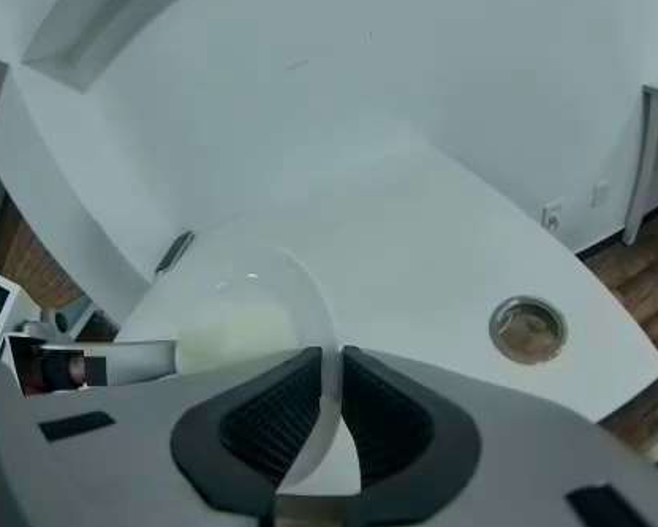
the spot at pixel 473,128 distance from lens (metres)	0.480
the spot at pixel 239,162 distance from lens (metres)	0.552
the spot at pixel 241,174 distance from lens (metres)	0.574
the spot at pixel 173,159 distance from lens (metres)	0.539
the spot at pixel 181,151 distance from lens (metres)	0.526
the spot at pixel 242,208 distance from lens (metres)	0.640
